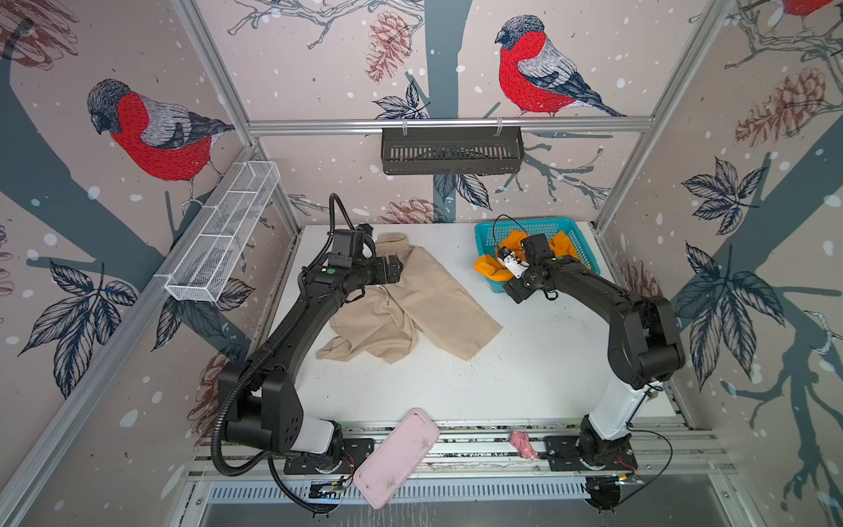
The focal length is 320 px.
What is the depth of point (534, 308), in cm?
98.4
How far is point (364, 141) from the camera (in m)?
1.007
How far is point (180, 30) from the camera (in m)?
0.724
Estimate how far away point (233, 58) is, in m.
0.814
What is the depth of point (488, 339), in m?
0.931
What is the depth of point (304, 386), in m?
0.859
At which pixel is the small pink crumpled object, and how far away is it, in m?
(520, 441), 0.733 m
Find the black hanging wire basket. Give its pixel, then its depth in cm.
(403, 153), 95.1 cm
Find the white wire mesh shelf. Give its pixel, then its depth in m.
(200, 273), 0.706 m
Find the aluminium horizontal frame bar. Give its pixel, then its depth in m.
(456, 125), 0.955 m
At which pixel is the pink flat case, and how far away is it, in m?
(384, 474), 0.694 m
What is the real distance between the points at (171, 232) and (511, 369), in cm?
89.4
